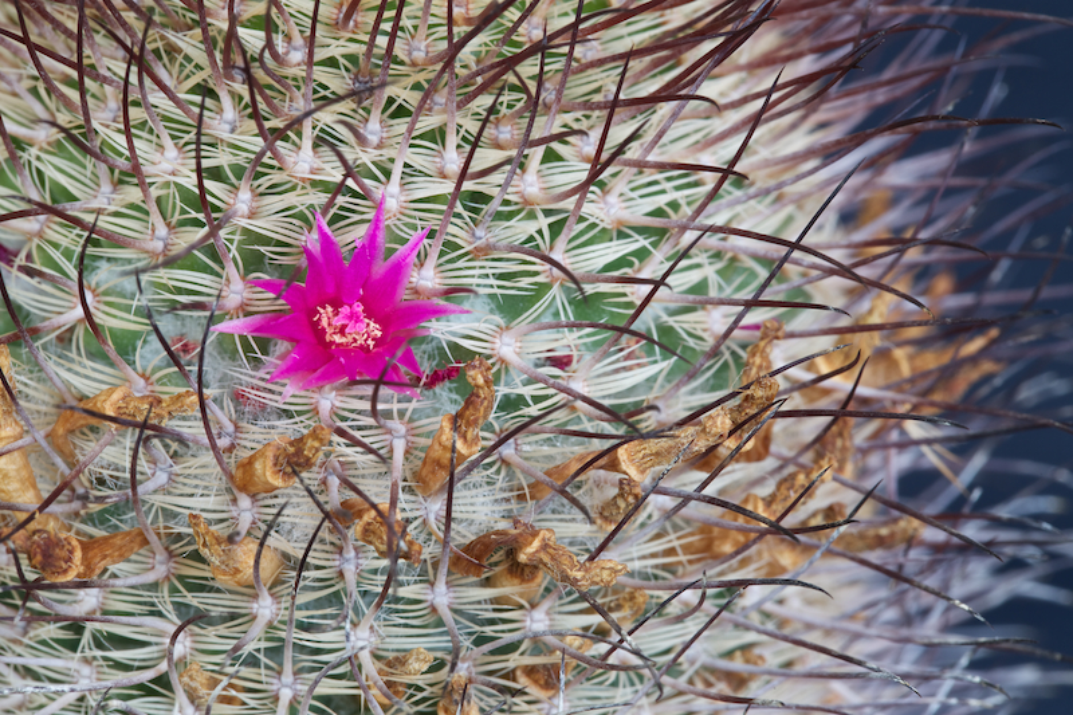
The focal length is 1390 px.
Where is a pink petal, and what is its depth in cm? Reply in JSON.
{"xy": [365, 256], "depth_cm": 9.5}
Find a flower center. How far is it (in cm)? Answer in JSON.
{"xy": [348, 326], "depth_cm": 9.4}
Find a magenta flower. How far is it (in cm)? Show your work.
Location: (345, 311)
Edges: (216, 330), (425, 234)
Span in the image = √((425 - 216)² + (330 - 234)²) = 230 px
Actual span ≈ 1.6 cm
Depth = focal length · actual span / span in the image = 1390 · 1.6 / 230 = 9.7 cm
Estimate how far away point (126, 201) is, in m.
0.099
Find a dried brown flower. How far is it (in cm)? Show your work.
Location: (538, 557)
Edges: (466, 545), (628, 570)
Span in the image = √((628 - 466)² + (570 - 545)²) = 164 px
Actual span ≈ 1.1 cm
Depth = focal length · actual span / span in the image = 1390 · 1.1 / 164 = 9.3 cm
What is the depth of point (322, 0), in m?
0.103
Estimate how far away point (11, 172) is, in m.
0.104
